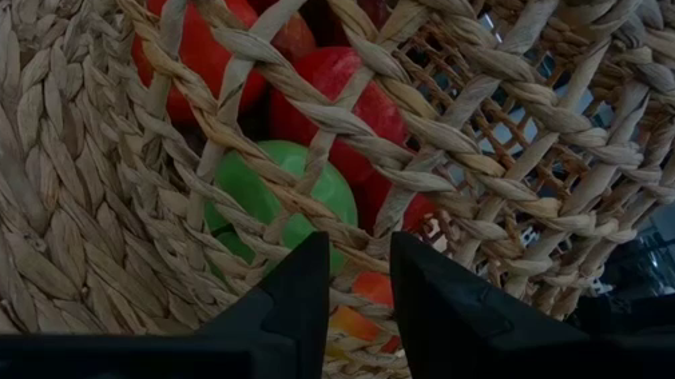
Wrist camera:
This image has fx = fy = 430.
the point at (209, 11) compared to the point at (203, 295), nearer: point at (209, 11)
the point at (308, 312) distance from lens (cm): 6.8
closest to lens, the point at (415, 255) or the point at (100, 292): point at (415, 255)
